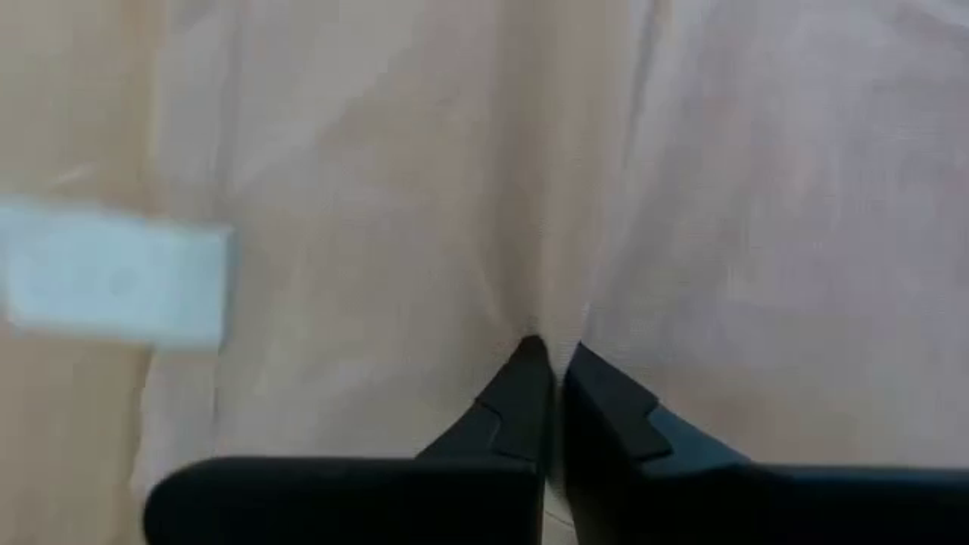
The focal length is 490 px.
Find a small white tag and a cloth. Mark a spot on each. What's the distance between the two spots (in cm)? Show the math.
Small white tag: pixel (115, 274), depth ≈ 10.5 cm
Cloth: pixel (651, 179), depth ≈ 9.9 cm
Gap in the image plane ≈ 11.5 cm
Depth gap = 10.5 - 9.9 = 0.6 cm
Distance = √(gap in the image plane² + depth gap²) = √(11.5² + 0.6²) = 11.5 cm
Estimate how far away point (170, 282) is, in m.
0.105
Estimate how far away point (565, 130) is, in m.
0.100
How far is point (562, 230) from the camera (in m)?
0.101
